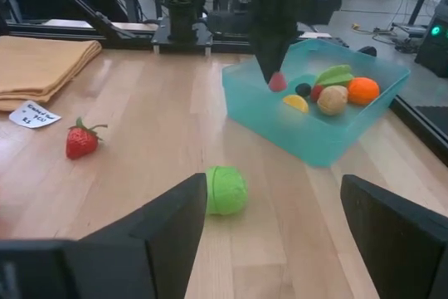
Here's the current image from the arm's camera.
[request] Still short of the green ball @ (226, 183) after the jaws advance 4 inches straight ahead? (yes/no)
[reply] Yes.
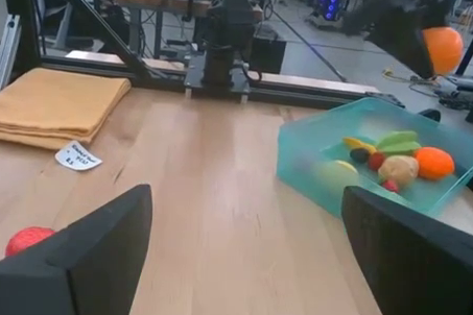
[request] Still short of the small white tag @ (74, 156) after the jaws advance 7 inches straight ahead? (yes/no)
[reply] Yes.
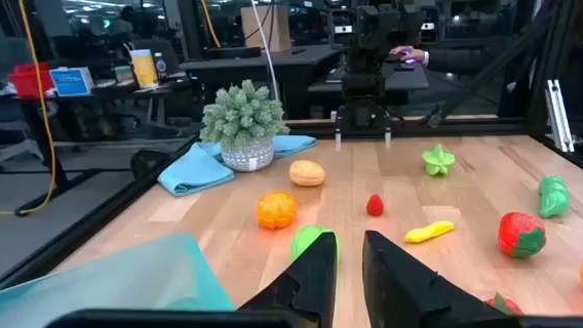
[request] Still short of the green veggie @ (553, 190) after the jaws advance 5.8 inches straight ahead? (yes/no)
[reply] Yes.
